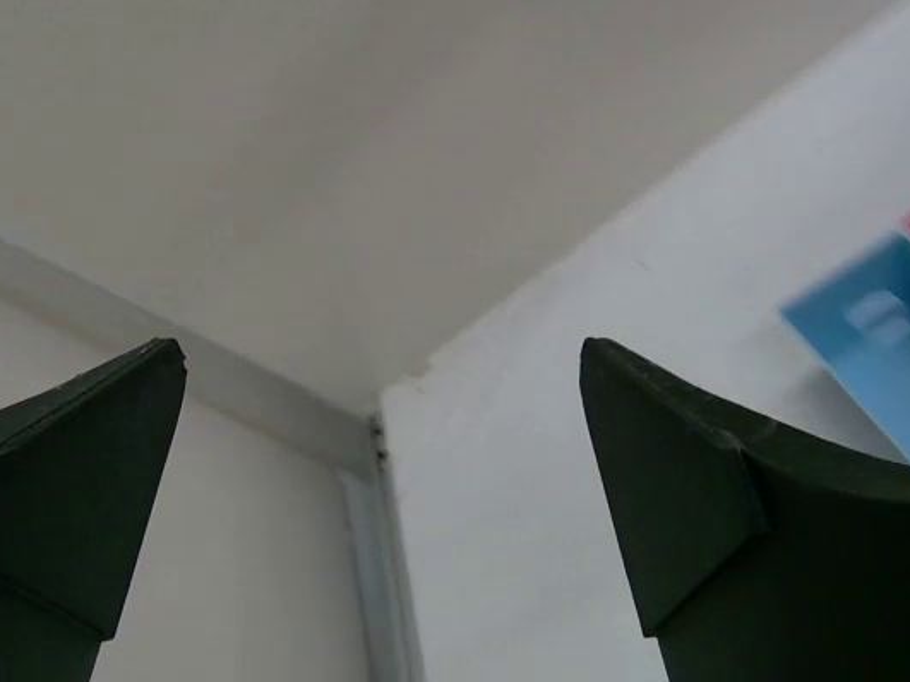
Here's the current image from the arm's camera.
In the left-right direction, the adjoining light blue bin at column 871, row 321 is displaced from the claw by 0.274m right.
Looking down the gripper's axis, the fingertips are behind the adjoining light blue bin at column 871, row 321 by 0.138m.
